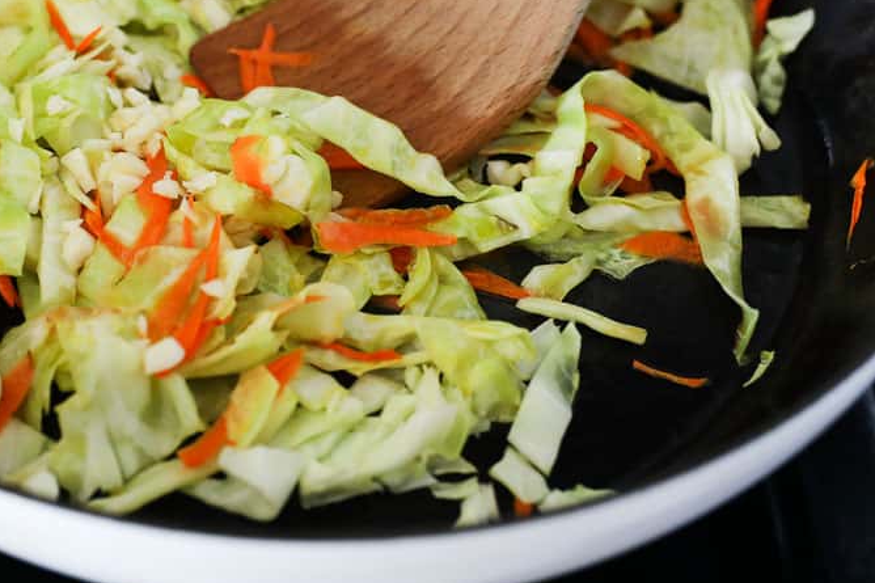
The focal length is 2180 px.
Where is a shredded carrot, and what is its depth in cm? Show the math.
Location: (373, 236)
Edges: (315, 235), (456, 239)
Span in pixels = sqrt((456 - 315)^2 + (239 - 235)^2) = 141 px
Actual span: about 3.0 cm
Depth = focal length * actual span / span in pixels = 2180 * 3.0 / 141 = 46.4 cm
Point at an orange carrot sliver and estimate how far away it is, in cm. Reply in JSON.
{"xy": [0, 412], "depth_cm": 43.6}
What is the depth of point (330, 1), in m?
0.52
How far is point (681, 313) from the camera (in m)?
0.47
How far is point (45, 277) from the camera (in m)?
0.46
